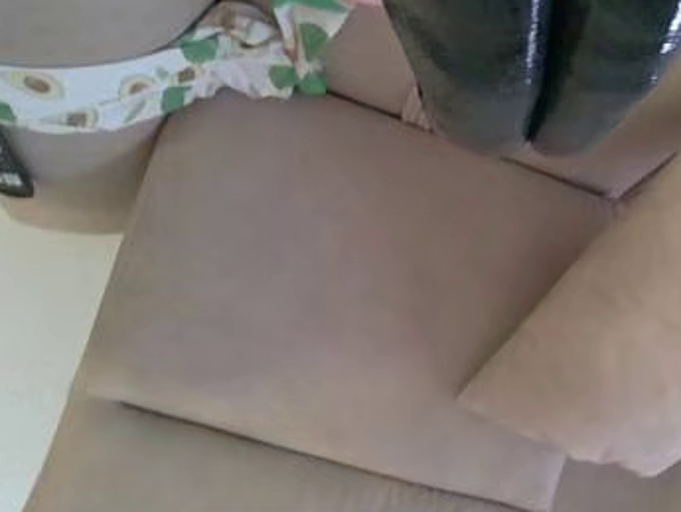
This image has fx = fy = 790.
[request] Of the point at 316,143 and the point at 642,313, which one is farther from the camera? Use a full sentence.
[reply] Out of the point at 642,313 and the point at 316,143, the one further from the camera is the point at 316,143.
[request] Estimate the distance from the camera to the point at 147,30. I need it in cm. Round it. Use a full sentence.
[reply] The estimated depth of the point at 147,30 from the camera is 74 cm.
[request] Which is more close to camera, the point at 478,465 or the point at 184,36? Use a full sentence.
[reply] When the point at 478,465 and the point at 184,36 are compared by distance to the camera, the closer is the point at 184,36.
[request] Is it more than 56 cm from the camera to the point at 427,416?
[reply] Yep
